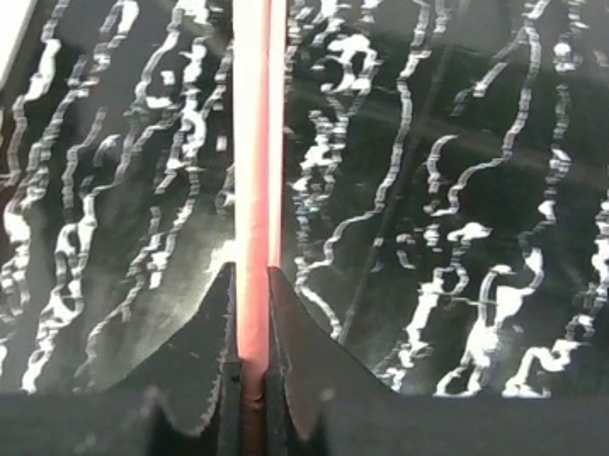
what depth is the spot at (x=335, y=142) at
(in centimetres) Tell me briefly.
46.5 centimetres from the camera.
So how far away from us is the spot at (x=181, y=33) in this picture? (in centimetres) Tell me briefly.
I'd estimate 49.8 centimetres.
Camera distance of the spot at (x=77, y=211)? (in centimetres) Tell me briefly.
I'd estimate 50.4 centimetres.
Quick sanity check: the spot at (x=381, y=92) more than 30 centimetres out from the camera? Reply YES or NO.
YES
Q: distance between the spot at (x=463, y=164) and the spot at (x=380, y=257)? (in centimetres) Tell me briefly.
Approximately 8.2 centimetres.
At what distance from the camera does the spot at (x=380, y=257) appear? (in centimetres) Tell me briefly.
45.1 centimetres or so.
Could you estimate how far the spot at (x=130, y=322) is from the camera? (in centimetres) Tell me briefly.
Looks like 48.7 centimetres.
